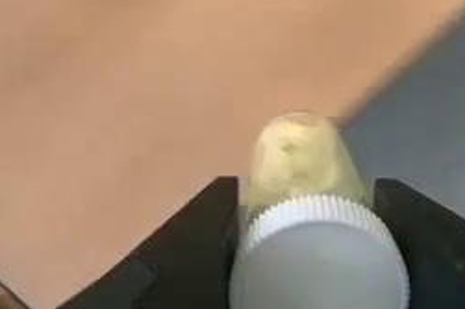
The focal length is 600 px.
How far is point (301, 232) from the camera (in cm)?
8.3
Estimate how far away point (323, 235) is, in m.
0.083
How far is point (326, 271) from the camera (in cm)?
8.4
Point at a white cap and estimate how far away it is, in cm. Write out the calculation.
Location: (319, 276)
Edges: (232, 284), (408, 284)
Apparent size = 408 - 232 = 176 px
Physical size ≈ 2.5 cm
Distance from the camera = focal length · physical size / apparent size = 600 · 2.5 / 176 = 8.5 cm
